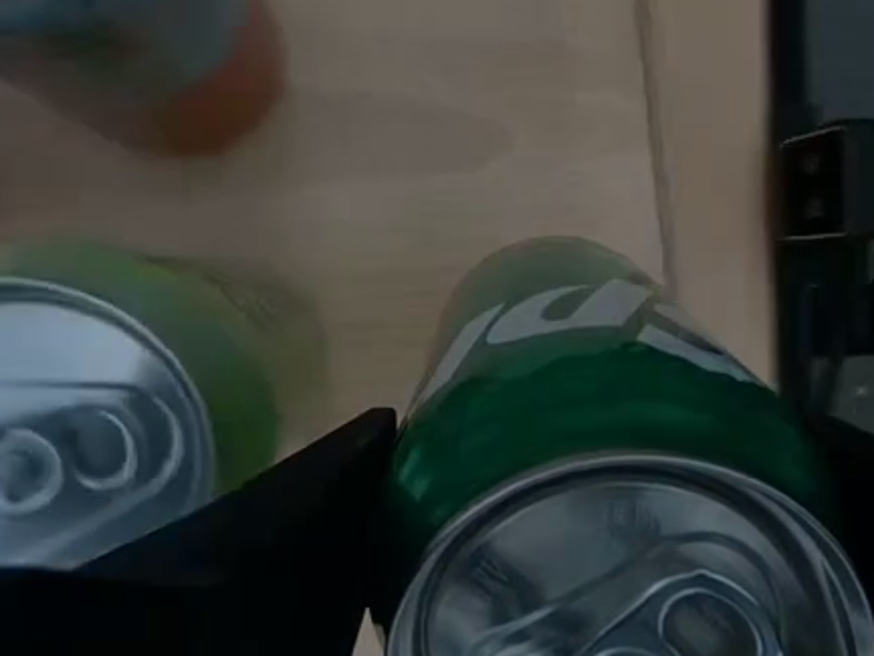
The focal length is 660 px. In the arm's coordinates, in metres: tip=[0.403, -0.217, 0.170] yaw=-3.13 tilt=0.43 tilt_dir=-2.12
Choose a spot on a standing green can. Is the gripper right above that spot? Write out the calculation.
Standing green can: at (27, 436)
Spot straight below the gripper: (597, 445)
Offset right in the image ≈ -0.085 m
Offset up in the image ≈ 0.003 m
Image right, in the arm's axes = (cos(yaw), sin(yaw)) = (cos(-3.13), sin(-3.13)) = (-1.000, -0.012)
Image up, in the arm's axes = (-sin(yaw), cos(yaw)) = (0.012, -1.000)
Move = offset right × image right + offset up × image up = -0.085 × (-1.000, -0.012) + 0.003 × (0.012, -1.000) = (0.085, -0.002) m
Target = tip + move = (0.403, -0.217) + (0.085, -0.002) = (0.488, -0.219) m
Distance to move = √(0.085² + (-0.002)²) = 0.085 m
Lined up (within 0.02 m)? 0.085 ≥ 0.02, so no
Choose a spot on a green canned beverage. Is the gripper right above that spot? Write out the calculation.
Green canned beverage: at (592, 384)
Spot straight below the gripper: (597, 445)
Offset right in the image ≈ -0.010 m
Offset up in the image ≈ 0.012 m
Image right, in the arm's axes = (cos(yaw), sin(yaw)) = (cos(-3.13), sin(-3.13)) = (-1.000, -0.012)
Image up, in the arm's axes = (-sin(yaw), cos(yaw)) = (0.012, -1.000)
Move = offset right × image right + offset up × image up = -0.010 × (-1.000, -0.012) + 0.012 × (0.012, -1.000) = (0.010, -0.012) m
Target = tip + move = (0.403, -0.217) + (0.010, -0.012) = (0.413, -0.229) m
Distance to move = √(0.010² + (-0.012)²) = 0.016 m
Lined up (within 0.02 m)? 0.016 < 0.02, so yes
